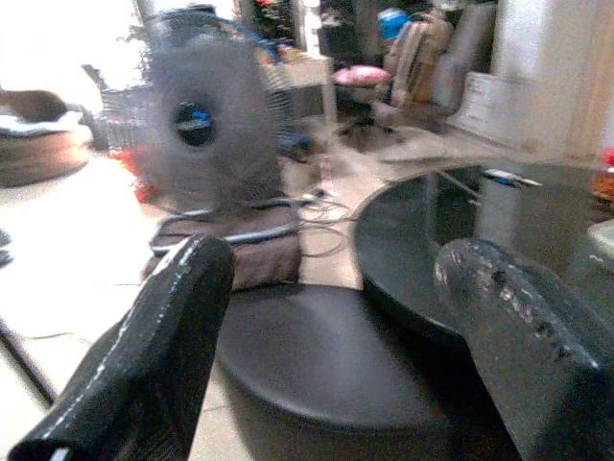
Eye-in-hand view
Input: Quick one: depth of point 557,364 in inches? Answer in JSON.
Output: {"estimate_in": 2.4}
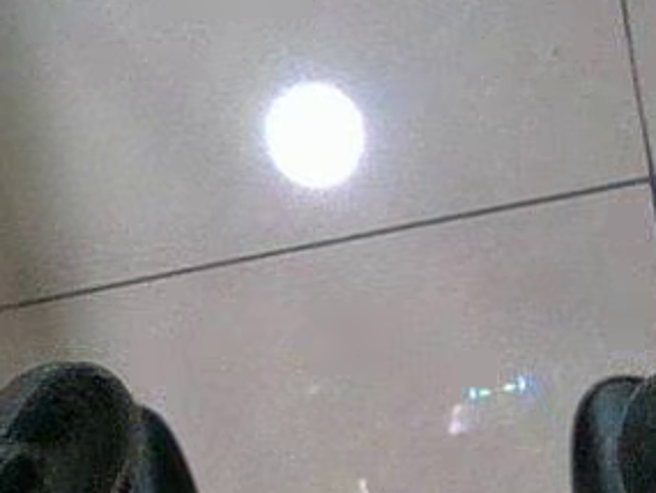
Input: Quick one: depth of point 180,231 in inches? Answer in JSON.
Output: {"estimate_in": 25.2}
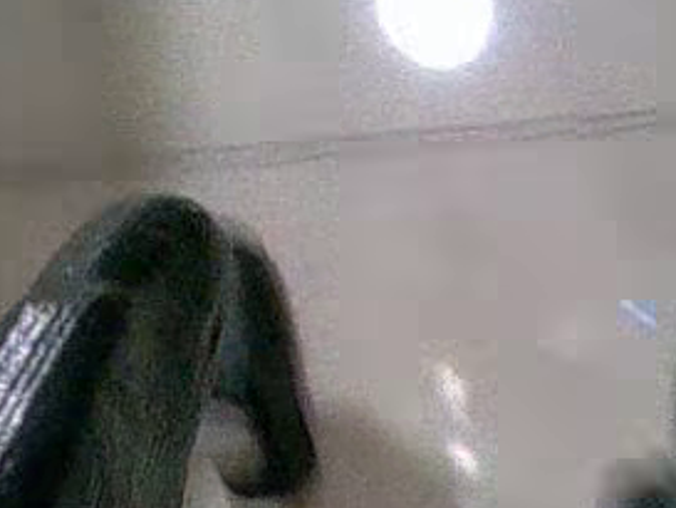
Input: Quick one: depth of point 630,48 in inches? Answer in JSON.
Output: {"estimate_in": 22.7}
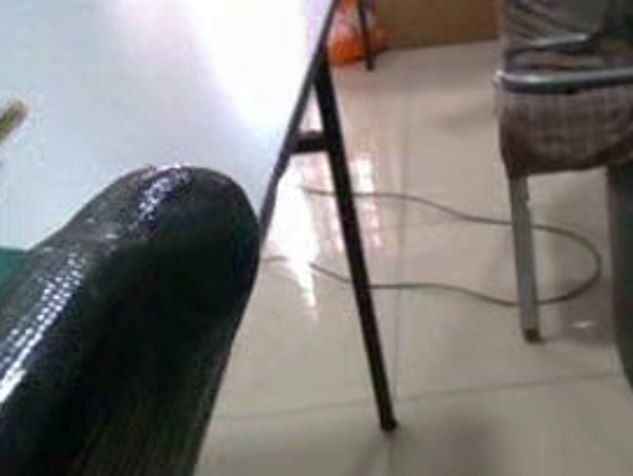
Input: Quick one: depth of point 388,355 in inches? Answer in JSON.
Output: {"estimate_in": 59.7}
